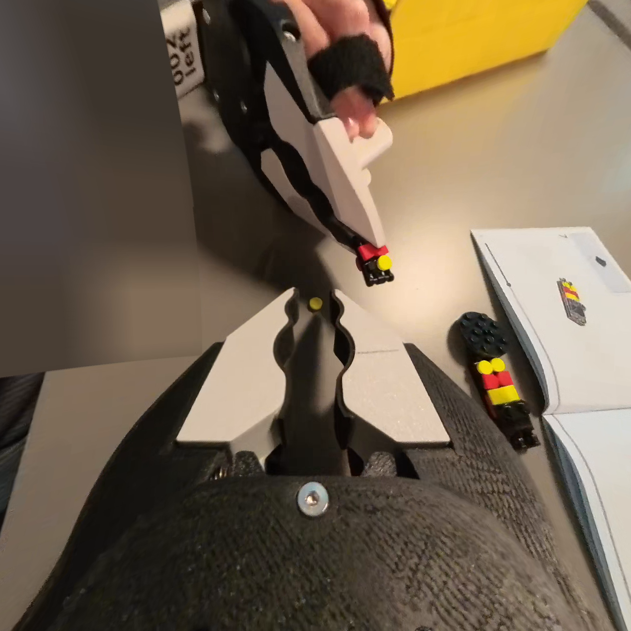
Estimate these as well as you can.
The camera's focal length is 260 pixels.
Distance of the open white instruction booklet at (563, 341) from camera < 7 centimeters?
No.
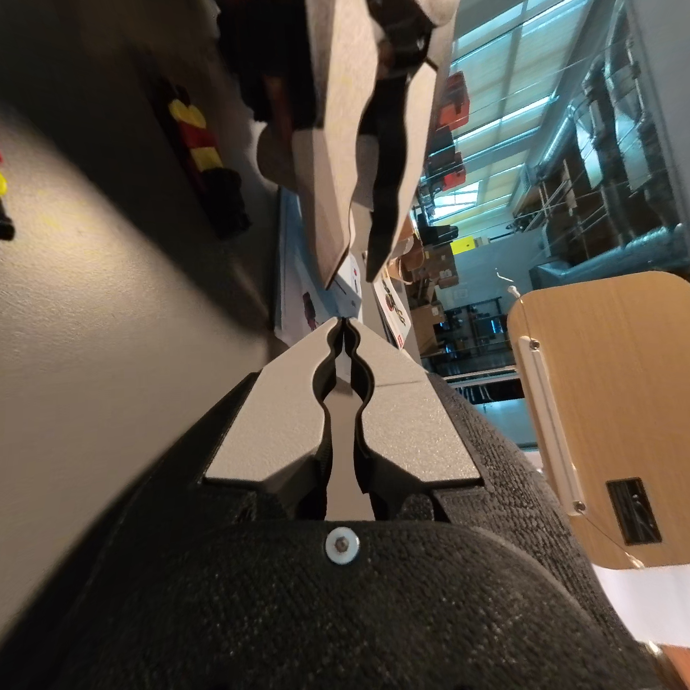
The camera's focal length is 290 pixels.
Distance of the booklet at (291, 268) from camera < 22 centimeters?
Yes.
